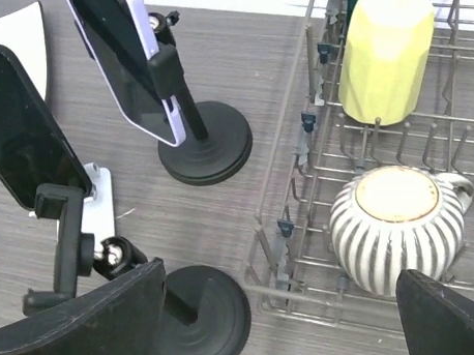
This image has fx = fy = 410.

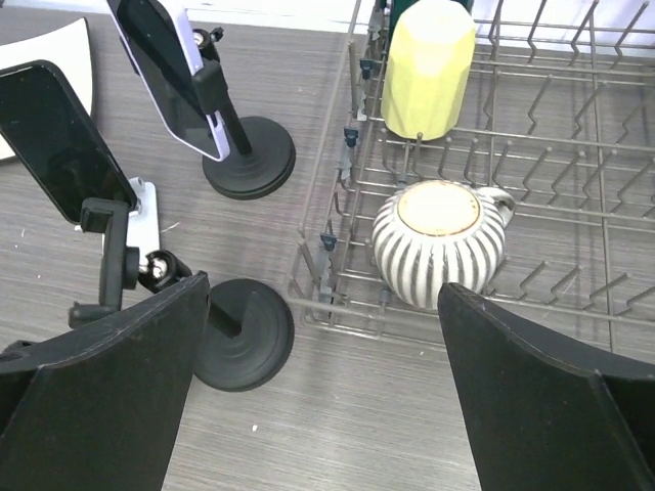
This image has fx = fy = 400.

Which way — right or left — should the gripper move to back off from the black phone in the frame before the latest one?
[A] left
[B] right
B
